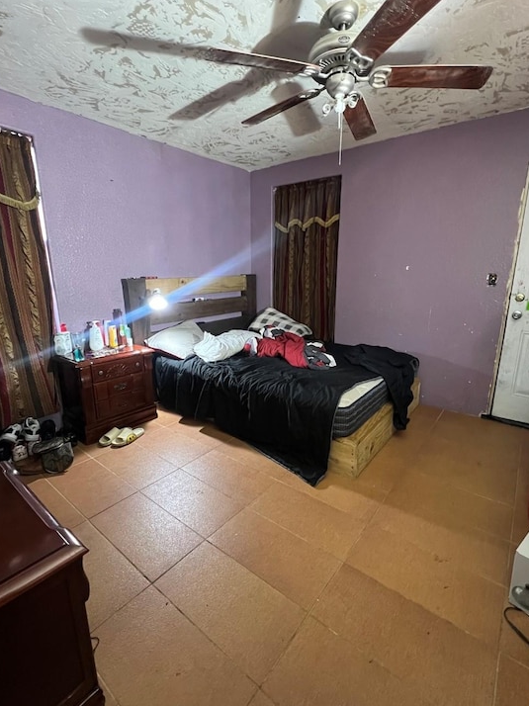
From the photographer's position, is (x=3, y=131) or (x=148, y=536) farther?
(x=3, y=131)

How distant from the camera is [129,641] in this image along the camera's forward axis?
1.30 m

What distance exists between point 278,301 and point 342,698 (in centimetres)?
360

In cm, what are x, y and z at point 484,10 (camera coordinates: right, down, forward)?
(103, -160, 155)

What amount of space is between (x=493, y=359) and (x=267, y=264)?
2670mm

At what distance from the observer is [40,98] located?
240cm

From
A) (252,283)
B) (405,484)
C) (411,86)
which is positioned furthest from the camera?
(252,283)

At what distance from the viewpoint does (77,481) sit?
2256 mm

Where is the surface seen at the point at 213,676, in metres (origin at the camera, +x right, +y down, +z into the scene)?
(-0.18, 1.12, 1.18)

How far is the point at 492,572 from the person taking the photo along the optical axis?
154 centimetres

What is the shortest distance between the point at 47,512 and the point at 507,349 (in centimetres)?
332

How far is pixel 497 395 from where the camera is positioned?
294 centimetres

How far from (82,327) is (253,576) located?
7.91 ft

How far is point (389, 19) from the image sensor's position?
3.98 feet

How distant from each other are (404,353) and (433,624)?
2.37m

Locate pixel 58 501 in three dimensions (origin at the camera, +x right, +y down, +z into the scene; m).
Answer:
(-1.23, 0.89, 2.06)

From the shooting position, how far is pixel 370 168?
10.8 feet

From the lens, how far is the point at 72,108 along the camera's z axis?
256 centimetres

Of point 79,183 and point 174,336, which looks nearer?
point 79,183

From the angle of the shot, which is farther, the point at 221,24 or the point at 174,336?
the point at 174,336

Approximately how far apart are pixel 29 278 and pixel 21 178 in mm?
694

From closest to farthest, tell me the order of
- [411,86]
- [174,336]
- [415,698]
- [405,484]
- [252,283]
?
1. [415,698]
2. [411,86]
3. [405,484]
4. [174,336]
5. [252,283]

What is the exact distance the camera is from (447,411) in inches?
125
